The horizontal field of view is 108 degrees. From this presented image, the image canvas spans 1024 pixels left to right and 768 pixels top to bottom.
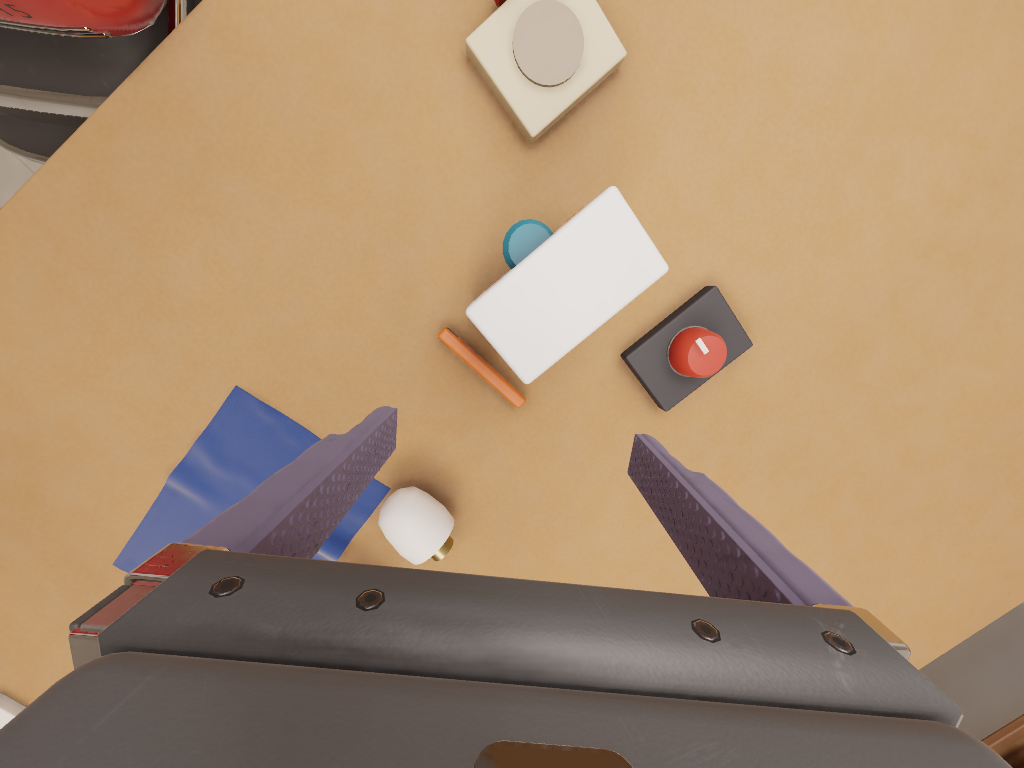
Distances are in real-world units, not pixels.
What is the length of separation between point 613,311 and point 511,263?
0.080 meters

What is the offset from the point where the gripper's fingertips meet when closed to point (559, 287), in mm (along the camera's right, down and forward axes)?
(31, -97, 49)

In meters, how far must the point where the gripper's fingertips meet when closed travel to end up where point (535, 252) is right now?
0.127

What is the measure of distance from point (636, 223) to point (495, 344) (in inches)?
4.88

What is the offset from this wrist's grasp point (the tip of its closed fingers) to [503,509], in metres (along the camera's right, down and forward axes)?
(-0.013, 0.134, 0.288)

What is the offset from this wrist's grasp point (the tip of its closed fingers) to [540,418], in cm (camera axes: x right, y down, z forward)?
(3.4, 1.2, 26.2)

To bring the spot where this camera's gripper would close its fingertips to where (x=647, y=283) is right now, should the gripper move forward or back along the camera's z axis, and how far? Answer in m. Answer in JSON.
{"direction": "forward", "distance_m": 0.053}

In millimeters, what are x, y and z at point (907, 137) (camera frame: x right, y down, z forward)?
(448, -279, 424)

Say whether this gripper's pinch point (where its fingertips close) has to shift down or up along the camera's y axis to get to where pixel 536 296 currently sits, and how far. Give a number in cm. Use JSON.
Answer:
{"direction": "up", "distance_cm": 9.1}

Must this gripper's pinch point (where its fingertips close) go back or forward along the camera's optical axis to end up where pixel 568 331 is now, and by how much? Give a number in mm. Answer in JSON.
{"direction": "forward", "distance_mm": 57}

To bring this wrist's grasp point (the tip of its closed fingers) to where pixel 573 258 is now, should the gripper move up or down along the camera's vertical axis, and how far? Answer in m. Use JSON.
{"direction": "up", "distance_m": 0.116}

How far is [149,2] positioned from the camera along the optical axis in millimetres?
339

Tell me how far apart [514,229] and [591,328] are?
0.289 feet

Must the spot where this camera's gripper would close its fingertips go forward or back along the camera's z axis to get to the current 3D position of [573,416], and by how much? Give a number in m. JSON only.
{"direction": "forward", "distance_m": 0.265}

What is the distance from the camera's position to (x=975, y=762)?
1.92 inches

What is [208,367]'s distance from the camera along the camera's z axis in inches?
16.57

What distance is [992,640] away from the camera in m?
0.843

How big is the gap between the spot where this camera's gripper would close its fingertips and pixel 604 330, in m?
0.282

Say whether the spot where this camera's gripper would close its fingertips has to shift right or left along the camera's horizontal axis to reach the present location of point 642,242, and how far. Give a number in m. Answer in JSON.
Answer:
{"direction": "right", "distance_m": 0.086}

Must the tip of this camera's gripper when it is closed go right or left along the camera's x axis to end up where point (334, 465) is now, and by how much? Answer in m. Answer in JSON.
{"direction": "left", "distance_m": 0.064}
